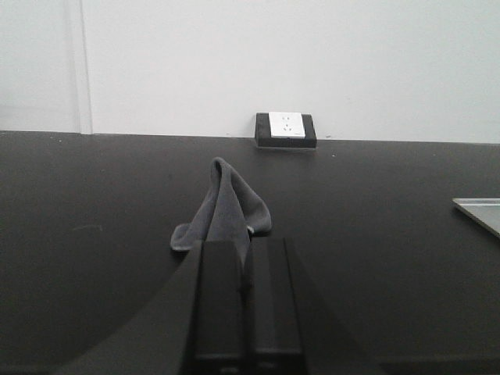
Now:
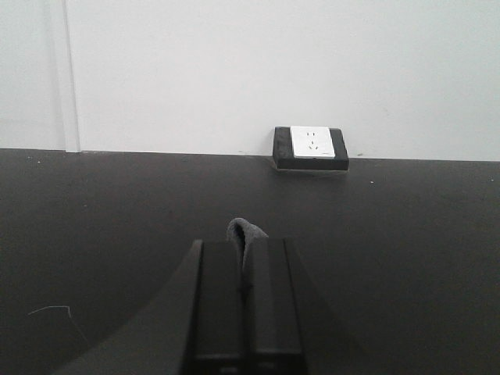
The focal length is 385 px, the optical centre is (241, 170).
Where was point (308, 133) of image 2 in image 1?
[283, 118]
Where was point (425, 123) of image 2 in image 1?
[382, 109]
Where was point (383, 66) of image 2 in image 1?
[345, 62]
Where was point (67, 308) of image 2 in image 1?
[99, 226]
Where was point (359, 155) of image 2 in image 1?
[327, 137]
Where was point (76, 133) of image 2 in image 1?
[90, 119]
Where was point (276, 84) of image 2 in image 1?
[257, 77]
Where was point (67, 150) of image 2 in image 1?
[81, 132]
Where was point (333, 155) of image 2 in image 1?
[303, 135]
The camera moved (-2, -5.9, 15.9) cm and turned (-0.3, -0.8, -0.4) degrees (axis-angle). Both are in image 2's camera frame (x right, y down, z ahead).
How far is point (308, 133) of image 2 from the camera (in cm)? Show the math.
In image 1: (283, 118)
Lens distortion: small
Corrected for the turn = (283, 118) rotated by (0.3, 0.8, 0.4) degrees = (289, 116)
Disparity in x = 289 - 308 = -19 px
Pixels from centre = 289 - 241 = 48 px
Depth = (focal length × move right - pixels from centre × move ahead) / disparity = (385 × (-2) - 48 × 15.9) / (-19) = (-770 - 763.2) / (-19) = -1533.2 / (-19) = 80.7 cm
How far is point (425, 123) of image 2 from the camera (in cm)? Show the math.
In image 1: (382, 109)
Lens distortion: small
Corrected for the turn = (382, 109) rotated by (0.3, 0.8, 0.4) degrees = (389, 108)
Disparity in x = 389 - 425 = -36 px
Pixels from centre = 389 - 241 = 148 px
Depth = (focal length × move right - pixels from centre × move ahead) / disparity = (385 × (-2) - 148 × 15.9) / (-36) = (-770 - 2353.2) / (-36) = -3123.2 / (-36) = 86.8 cm
